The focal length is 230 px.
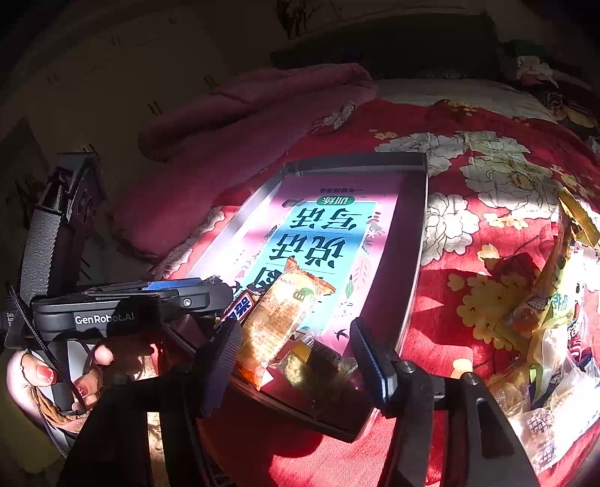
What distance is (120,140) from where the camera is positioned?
1.459 m

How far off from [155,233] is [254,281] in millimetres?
267

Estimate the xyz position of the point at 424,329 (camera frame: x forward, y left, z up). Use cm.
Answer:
(14.0, -9.1, -4.8)

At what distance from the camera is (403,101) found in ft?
1.857

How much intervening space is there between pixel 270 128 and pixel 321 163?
0.260 metres

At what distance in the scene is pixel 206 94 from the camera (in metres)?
0.630

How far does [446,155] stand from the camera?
0.853ft

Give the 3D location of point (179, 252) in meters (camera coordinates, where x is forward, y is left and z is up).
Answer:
(0.387, 0.218, 0.018)

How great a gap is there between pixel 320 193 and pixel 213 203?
223 mm

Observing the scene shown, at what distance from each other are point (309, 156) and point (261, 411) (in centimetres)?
41.6

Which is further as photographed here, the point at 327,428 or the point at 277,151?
the point at 277,151

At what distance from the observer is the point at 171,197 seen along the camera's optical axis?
37.8 centimetres

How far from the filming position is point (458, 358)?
0.114 m

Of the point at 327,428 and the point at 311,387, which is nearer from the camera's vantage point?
the point at 327,428

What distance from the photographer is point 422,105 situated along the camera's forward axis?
48.9 cm

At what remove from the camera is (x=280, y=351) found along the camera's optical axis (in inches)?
6.28

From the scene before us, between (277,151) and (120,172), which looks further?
(120,172)
